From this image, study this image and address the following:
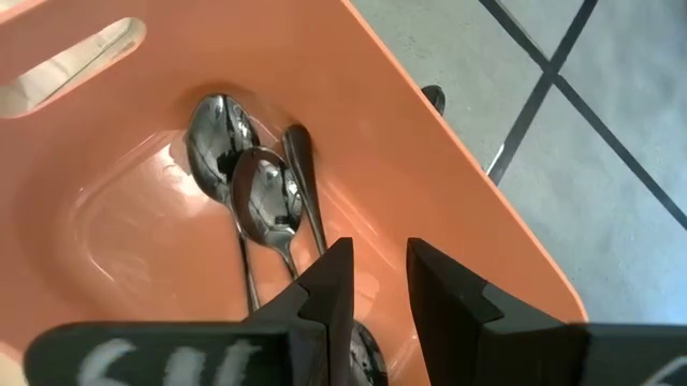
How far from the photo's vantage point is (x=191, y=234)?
0.217 m

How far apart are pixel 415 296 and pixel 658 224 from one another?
7.325ft

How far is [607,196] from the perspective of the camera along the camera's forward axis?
62.70 inches

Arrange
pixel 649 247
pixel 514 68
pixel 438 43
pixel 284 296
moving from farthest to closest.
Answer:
pixel 649 247 → pixel 514 68 → pixel 438 43 → pixel 284 296

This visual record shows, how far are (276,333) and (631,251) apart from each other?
6.847ft

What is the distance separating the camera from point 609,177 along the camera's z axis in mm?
1615

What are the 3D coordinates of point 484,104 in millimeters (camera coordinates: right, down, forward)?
(545, -360, 1382)

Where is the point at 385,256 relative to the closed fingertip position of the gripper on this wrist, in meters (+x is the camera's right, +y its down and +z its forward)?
(0.018, 0.029, 0.155)

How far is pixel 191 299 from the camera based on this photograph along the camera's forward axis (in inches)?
8.43

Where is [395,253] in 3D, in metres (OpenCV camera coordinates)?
(0.036, 0.045, 0.264)

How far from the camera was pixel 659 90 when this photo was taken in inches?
73.26

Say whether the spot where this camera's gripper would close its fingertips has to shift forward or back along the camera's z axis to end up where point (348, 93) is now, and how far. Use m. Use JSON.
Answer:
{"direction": "forward", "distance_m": 0.070}

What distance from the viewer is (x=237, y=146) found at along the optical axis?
8.07 inches

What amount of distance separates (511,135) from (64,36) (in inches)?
59.77

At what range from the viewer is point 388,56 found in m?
0.147

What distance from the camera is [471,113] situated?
135.6 centimetres

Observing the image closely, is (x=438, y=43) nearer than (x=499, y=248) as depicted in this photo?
No

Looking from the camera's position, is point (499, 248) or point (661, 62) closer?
point (499, 248)

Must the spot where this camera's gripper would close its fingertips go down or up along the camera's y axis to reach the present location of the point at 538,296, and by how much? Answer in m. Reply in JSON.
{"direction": "down", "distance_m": 0.038}

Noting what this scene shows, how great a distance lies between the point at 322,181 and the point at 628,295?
75.63 inches

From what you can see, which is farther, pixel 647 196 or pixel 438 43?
pixel 647 196

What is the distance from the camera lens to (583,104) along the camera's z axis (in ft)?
5.272

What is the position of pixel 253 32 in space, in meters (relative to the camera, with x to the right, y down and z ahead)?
(-0.047, -0.081, 0.172)

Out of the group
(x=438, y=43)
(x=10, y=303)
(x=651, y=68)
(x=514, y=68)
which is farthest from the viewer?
(x=651, y=68)

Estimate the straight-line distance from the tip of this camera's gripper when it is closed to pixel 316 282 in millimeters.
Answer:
39

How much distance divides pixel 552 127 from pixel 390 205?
157.2 cm

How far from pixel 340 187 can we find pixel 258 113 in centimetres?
7.6
